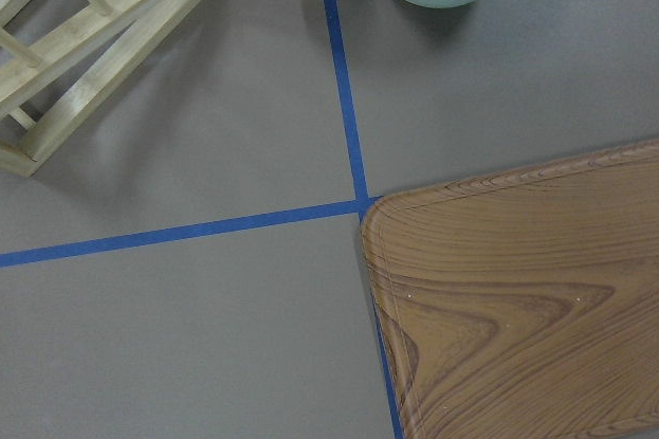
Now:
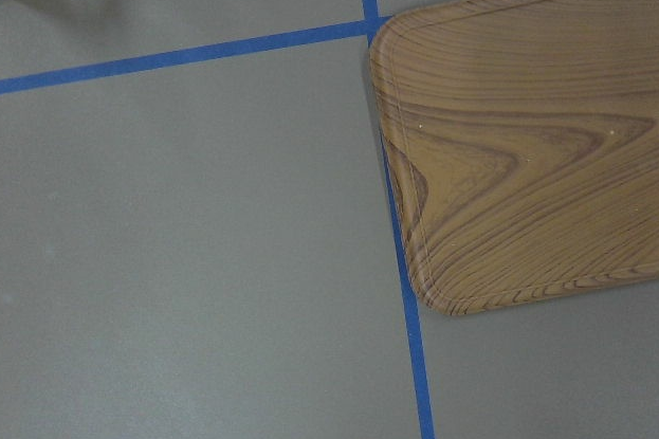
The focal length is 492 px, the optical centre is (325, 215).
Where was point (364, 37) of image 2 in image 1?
[355, 214]
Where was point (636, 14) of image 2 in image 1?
[588, 197]
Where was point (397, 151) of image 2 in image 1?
[389, 319]
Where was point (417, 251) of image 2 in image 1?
[411, 414]
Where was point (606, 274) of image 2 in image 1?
[587, 432]
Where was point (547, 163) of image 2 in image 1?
[524, 328]
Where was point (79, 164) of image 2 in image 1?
[84, 332]
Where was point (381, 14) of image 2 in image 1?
[370, 195]
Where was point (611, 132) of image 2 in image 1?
[578, 299]
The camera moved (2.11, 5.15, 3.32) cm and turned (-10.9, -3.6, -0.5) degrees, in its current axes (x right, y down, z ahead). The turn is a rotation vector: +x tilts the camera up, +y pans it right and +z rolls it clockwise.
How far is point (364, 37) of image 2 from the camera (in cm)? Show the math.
In image 1: (355, 214)
Lens distortion: small
Corrected for the turn = (355, 214) rotated by (10.9, 3.6, 0.5) degrees = (388, 119)
Disparity in y = 119 - 37 = 82 px
Pixels from centre = 119 - 215 = -96 px
Depth = (focal length * move down - pixels from centre * move ahead) / disparity = (492 * 5.15 - (-96) * 3.32) / 82 = (2533.8 - (-318.72)) / 82 = 2852.52 / 82 = 34.8 cm
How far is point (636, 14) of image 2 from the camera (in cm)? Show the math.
In image 1: (588, 197)
Lens distortion: small
Corrected for the turn = (588, 197) rotated by (10.9, 3.6, 0.5) degrees = (637, 102)
Disparity in y = 102 - 14 = 88 px
Pixels from centre = 102 - 215 = -113 px
Depth = (focal length * move down - pixels from centre * move ahead) / disparity = (492 * 5.15 - (-113) * 3.32) / 88 = (2533.8 - (-375.16)) / 88 = 2908.96 / 88 = 33.1 cm
